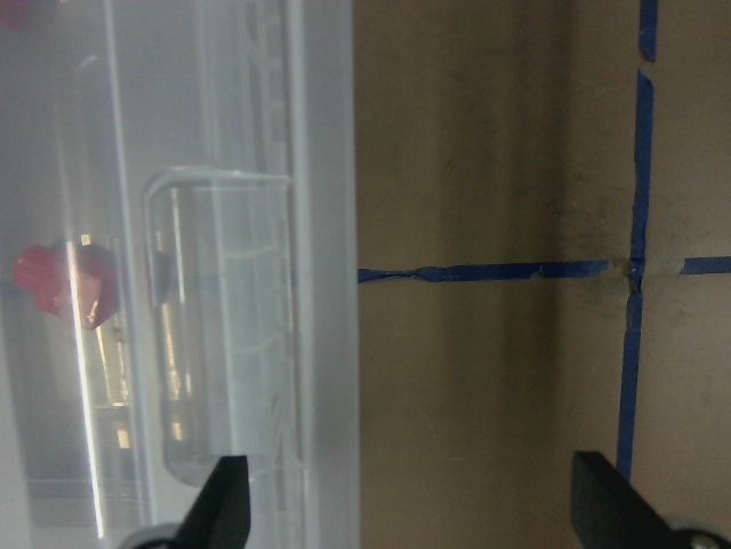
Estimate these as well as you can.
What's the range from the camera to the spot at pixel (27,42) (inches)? 11.7in
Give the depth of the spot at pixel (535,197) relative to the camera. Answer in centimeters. 31.5cm
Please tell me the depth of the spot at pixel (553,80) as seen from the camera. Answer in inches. 12.0in
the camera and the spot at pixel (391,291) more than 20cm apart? yes
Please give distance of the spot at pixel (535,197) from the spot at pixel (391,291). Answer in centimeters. 10.3cm
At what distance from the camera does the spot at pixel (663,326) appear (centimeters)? 32.9cm
